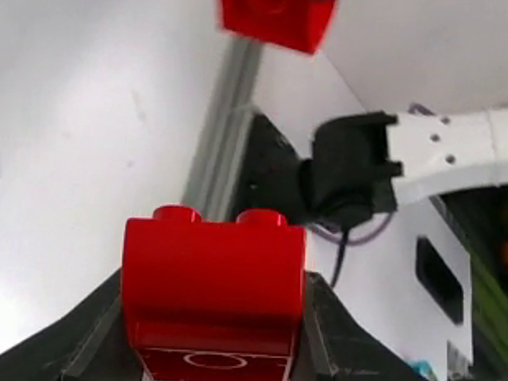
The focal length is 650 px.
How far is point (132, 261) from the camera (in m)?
0.121
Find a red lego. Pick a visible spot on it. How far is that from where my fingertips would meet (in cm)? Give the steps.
Where the fingertips would meet: at (206, 286), depth ≈ 14.9 cm
Red lego: at (211, 289), depth ≈ 11.9 cm
Forward = object depth - fingertip depth = 11.9 - 14.9 = -3.0 cm
Right of the fingertips ≈ 0.2 cm
Down from the fingertips ≈ -0.3 cm
Straight-line distance = sqrt(forward^2 + right^2 + down^2) = sqrt((-3.0)^2 + 0.2^2 + (-0.3)^2) = 3.0 cm
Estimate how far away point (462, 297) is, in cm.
101.8
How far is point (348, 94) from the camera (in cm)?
85.8
